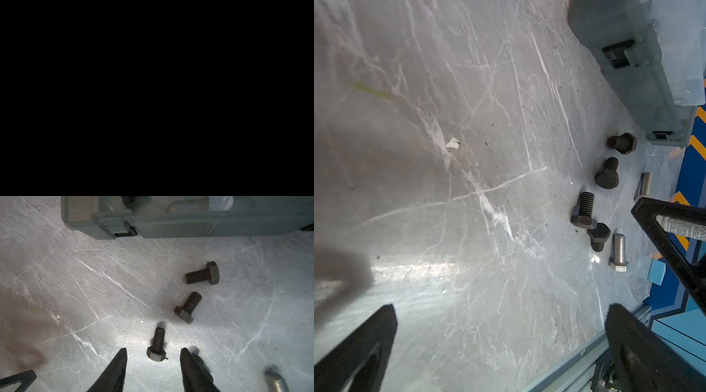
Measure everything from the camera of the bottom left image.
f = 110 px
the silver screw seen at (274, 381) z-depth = 12 cm.
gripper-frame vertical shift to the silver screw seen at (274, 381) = 5 cm down.
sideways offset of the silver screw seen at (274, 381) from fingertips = 14 cm right.
